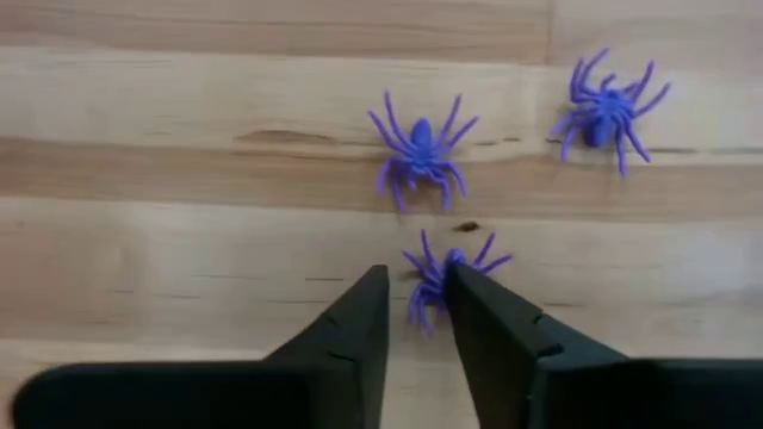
Suppose the picture were reflected as in a mirror. Where would the spider @ <605, 113> sit relative to the gripper, right or left?
left
In the camera image, which way should you not move to go from the small purple trinket @ <427, 296> toward the spider @ <605, 113>, right or left?
left
A graduated filter darkens the photo progressively toward its top edge. Which of the spider @ <605, 113> or the small purple trinket @ <427, 296> gets darkened more?
the spider
